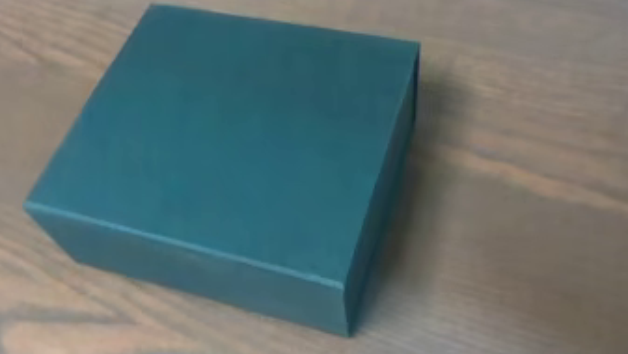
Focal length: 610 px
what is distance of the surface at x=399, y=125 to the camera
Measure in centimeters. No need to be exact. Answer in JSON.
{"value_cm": 38}

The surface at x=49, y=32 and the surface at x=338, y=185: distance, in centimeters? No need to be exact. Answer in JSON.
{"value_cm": 37}

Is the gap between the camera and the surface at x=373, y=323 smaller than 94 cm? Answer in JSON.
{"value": true}

